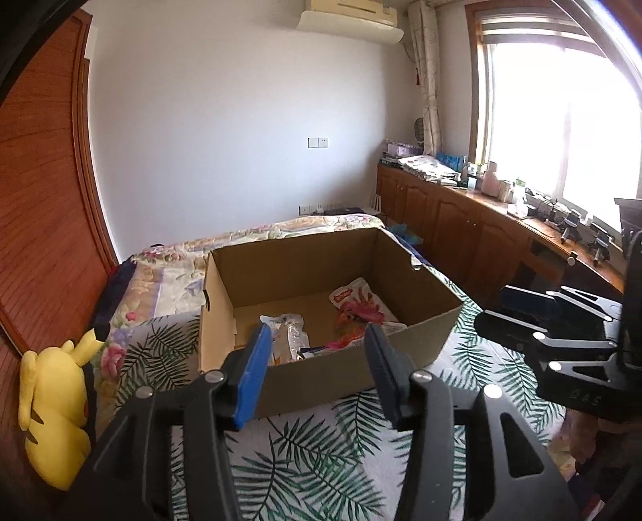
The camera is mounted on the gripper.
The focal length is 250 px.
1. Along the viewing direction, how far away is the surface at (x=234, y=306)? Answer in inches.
17.0 in
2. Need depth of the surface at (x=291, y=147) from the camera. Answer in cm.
184.1 cm
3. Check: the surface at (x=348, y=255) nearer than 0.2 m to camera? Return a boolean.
false
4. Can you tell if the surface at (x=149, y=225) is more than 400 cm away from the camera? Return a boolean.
false
